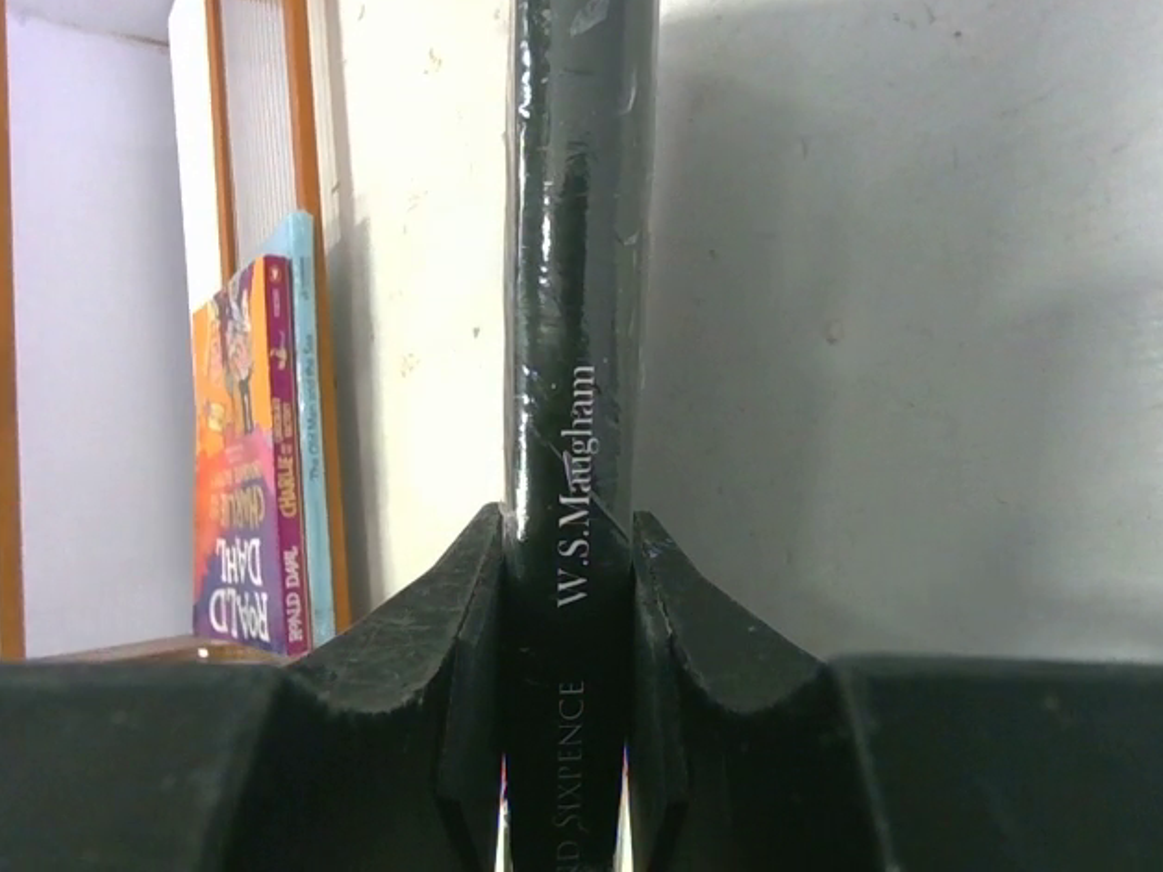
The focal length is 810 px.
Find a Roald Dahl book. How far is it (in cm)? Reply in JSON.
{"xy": [252, 595], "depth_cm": 41.0}
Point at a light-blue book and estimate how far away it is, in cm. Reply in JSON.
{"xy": [291, 241], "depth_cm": 40.2}
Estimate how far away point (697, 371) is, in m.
0.227
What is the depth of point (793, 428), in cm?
20.0
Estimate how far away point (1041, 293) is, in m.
0.152
